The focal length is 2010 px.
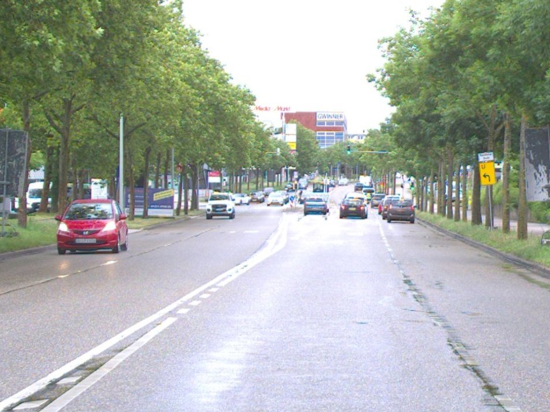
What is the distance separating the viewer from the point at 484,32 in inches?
2004

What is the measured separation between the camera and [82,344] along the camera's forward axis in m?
19.8

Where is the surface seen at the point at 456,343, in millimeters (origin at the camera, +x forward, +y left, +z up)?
(21450, -1948, -1461)

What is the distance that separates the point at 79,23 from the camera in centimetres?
4050

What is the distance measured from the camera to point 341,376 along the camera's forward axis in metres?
17.2

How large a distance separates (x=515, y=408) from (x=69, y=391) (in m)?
3.34

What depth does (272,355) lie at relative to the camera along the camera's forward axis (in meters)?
19.0

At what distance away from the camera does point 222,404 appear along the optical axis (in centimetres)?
1465

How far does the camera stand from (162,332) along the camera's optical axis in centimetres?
2169

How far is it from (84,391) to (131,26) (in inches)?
1314

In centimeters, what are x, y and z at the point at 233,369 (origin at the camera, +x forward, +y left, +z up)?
(1743, 36, -141)

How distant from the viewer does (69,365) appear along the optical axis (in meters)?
17.5

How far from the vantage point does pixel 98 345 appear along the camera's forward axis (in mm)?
20198

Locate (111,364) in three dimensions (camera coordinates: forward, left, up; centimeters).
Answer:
(1756, 143, -138)
